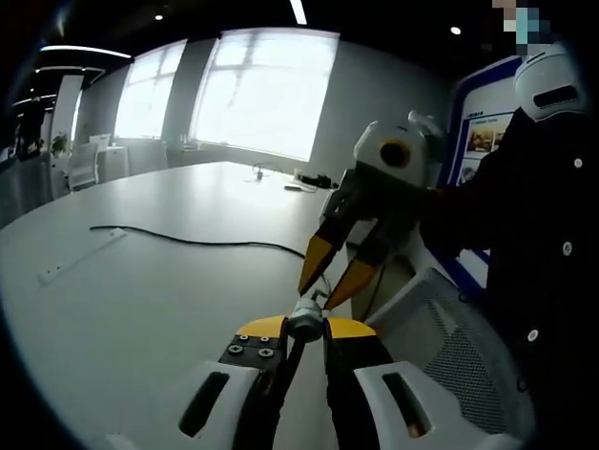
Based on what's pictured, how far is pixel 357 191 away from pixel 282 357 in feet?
0.52

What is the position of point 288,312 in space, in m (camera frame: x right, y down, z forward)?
(-0.020, 0.151, 0.326)

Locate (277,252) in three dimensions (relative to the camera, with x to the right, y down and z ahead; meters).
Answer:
(-0.057, 0.071, 0.511)

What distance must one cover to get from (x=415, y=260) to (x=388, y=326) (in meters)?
2.36

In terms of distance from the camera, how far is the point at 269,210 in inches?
31.87

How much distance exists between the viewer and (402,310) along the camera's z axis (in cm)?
26.7

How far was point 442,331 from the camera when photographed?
19.3 cm

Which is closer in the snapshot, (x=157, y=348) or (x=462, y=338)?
(x=462, y=338)

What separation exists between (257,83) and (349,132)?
1322 mm

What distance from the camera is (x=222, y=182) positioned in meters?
1.10

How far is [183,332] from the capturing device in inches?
8.95

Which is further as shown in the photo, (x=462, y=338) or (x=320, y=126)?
(x=320, y=126)

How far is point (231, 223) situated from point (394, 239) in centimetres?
53.9

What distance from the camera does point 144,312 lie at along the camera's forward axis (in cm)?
22.5

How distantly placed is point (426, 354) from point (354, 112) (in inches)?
90.79

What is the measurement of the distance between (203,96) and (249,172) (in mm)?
1796

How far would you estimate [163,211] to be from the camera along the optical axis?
0.56 meters

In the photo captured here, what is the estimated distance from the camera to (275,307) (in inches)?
13.10

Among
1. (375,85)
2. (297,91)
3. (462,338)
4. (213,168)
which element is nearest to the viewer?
(462,338)

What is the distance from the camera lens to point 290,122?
2.15 m

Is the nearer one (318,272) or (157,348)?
(318,272)

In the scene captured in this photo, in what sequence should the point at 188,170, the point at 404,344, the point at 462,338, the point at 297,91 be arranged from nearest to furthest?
the point at 462,338
the point at 404,344
the point at 188,170
the point at 297,91

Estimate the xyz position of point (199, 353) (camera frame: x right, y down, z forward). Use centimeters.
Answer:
(-13.4, 17.1, 20.5)
